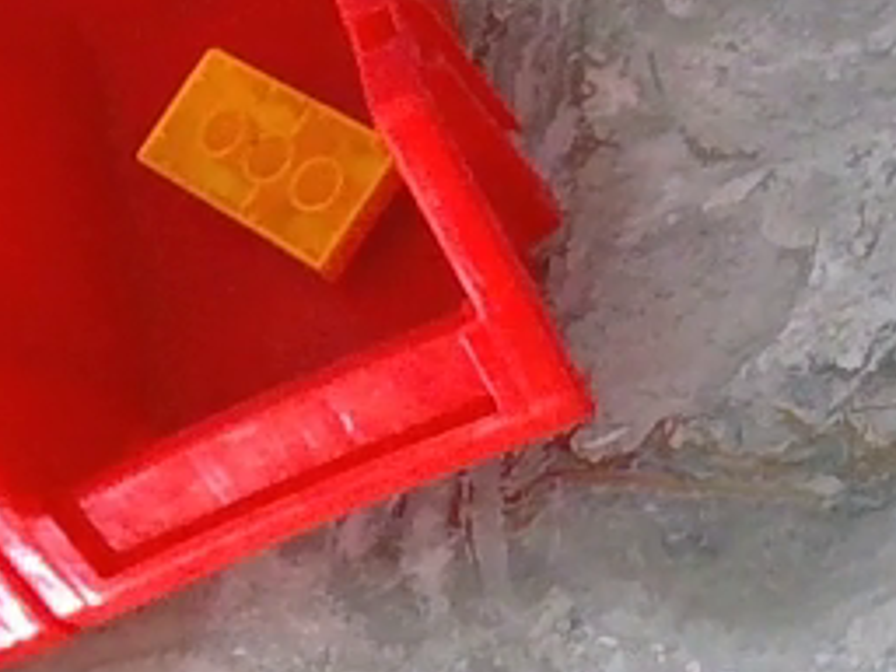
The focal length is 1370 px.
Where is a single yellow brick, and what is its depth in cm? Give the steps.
Position in the image: (264, 162)
Endpoints: (238, 221), (314, 99)
Apparent size = √((314 − 238)² + (221 − 99)²) = 144 px
Physical size ≈ 3.2 cm
Depth = focal length × physical size ÷ apparent size = 1370 × 3.2 ÷ 144 = 30.4 cm
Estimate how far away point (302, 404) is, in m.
0.257
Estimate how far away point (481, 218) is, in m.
0.234
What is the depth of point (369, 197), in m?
0.289
